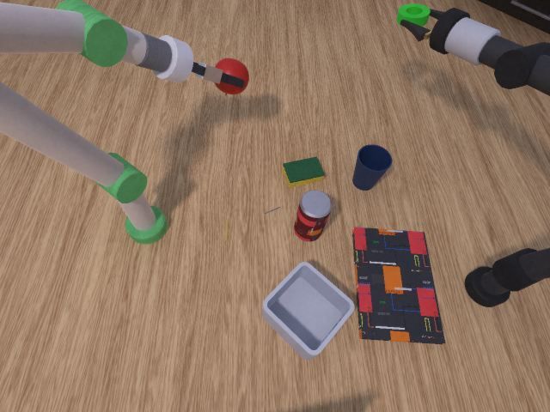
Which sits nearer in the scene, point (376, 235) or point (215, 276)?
point (215, 276)

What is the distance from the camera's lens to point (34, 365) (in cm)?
61.8

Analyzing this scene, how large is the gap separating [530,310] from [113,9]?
4.930ft

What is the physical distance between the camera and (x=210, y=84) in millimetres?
1018

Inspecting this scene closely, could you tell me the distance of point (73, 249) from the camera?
73.4 centimetres

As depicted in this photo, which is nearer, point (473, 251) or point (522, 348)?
point (522, 348)

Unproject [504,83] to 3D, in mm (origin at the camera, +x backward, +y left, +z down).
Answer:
(-571, -384, -205)

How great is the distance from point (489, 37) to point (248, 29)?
31.97 inches

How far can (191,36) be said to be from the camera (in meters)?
1.131

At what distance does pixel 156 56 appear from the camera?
0.528m

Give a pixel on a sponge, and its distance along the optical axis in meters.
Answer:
(302, 172), 0.838 meters

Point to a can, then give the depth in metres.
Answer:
(312, 215), 0.670 metres

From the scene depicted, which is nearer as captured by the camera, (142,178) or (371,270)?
(142,178)

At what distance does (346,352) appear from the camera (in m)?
0.659

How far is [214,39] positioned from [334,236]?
0.787 metres

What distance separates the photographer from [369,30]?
3.950ft

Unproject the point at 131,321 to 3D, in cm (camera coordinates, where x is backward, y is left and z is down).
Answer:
(-66.6, 28.2, 22.6)

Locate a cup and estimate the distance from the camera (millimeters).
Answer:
(373,161), 841 millimeters

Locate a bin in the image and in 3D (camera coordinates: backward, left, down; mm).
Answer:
[307, 310], at (-692, -66, 213)

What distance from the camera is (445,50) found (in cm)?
64.2

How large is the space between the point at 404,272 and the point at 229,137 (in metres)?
0.551
